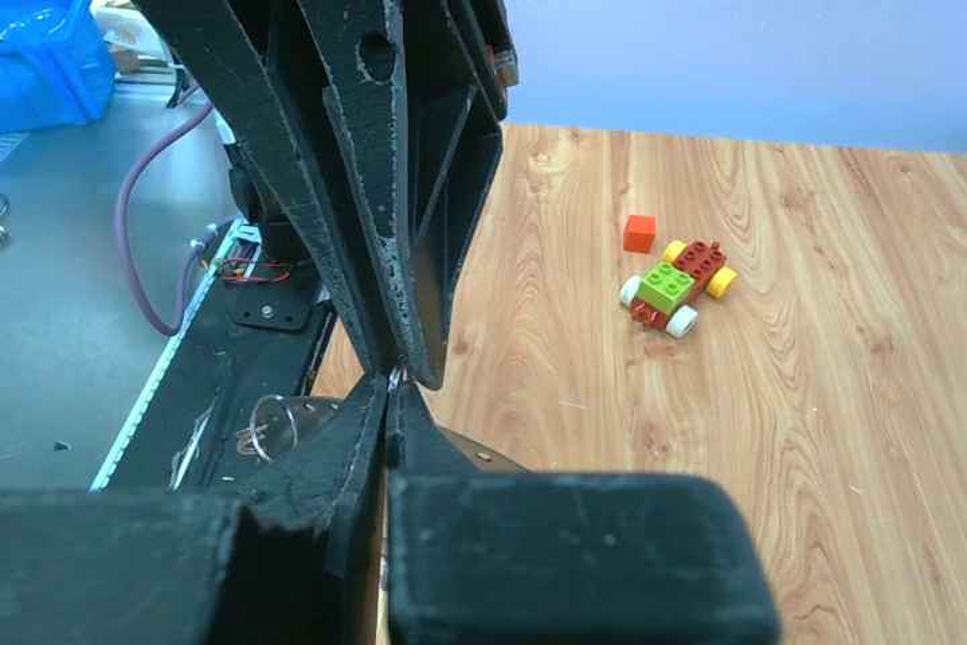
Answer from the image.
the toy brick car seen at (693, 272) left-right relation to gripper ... Right
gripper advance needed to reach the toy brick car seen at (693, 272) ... 27.0 cm
